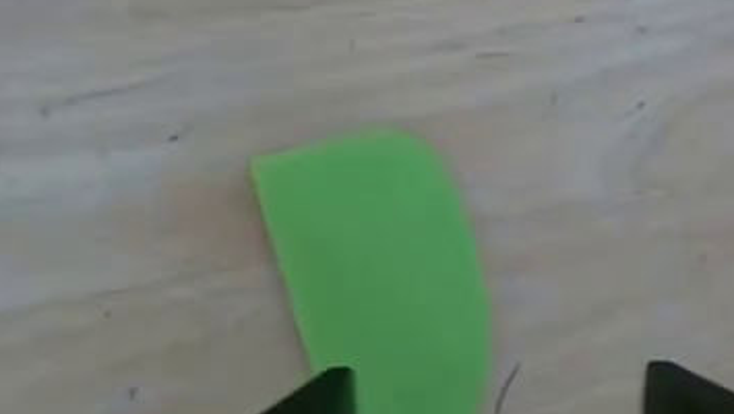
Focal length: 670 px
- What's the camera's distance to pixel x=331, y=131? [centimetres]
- About 12.5 cm.
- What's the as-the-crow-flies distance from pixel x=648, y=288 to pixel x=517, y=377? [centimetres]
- About 3.6 cm.
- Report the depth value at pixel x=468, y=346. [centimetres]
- About 13.2 cm.
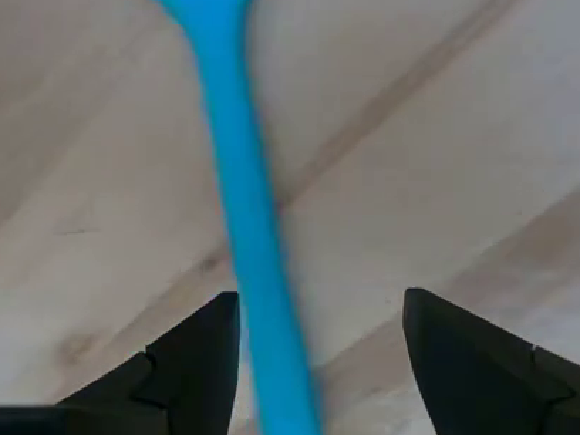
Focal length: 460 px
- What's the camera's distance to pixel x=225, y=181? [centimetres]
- About 10.5 cm.
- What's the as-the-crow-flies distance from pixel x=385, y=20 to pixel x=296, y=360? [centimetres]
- About 8.1 cm.
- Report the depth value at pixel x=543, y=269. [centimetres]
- About 10.2 cm.
